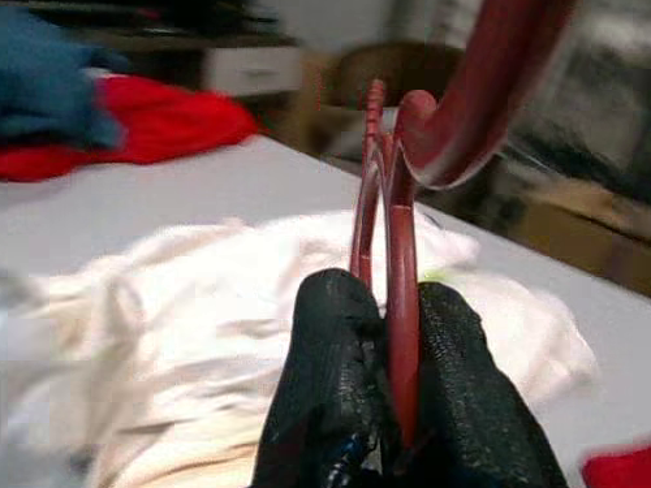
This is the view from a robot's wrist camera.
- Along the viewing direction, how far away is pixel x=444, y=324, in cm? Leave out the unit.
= 7.5
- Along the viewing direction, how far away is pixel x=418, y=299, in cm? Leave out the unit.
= 8.0
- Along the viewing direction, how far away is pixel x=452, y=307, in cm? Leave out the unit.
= 8.0
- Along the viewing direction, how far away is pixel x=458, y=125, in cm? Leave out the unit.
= 6.1
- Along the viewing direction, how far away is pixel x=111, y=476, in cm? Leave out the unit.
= 28.4
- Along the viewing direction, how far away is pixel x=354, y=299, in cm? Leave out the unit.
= 8.1
